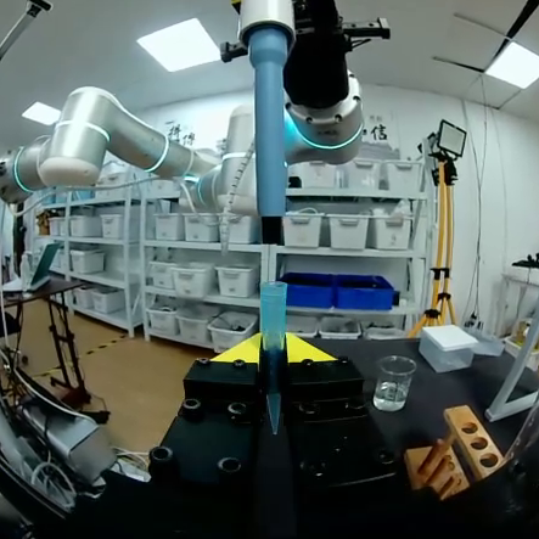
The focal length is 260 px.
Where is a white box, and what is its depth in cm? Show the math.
Pixel: (239, 281)
Edge pixels: (237, 265), (237, 296)
Size in the image = 296 - 265 = 31 px
True size ≈ 24.2 cm
Distance from the camera = focal length * true size / size in the image = 260 * 24.2 / 31 = 203.0 cm
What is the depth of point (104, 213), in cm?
275.9
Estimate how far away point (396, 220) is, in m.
1.602
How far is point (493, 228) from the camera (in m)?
1.930
